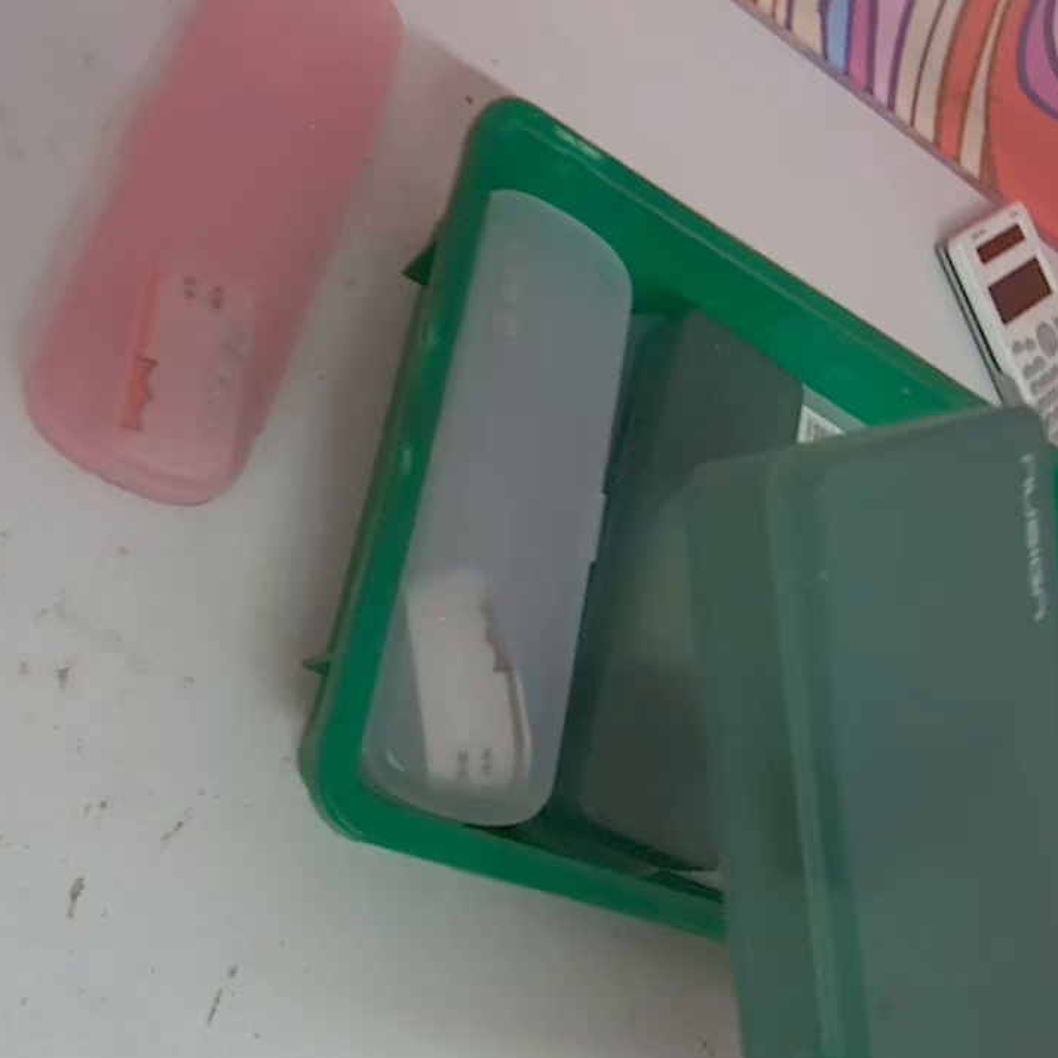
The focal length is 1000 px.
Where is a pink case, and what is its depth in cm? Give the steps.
Location: (209, 226)
Endpoints: (113, 157), (330, 263)
Apparent size = sqrt((330 - 113)^2 + (263 - 157)^2) = 242 px
Actual size ≈ 8.0 cm
Depth = focal length * actual size / apparent size = 1000 * 8.0 / 242 = 33.1 cm
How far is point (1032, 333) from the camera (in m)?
0.56
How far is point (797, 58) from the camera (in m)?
0.53
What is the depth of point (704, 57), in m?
0.49
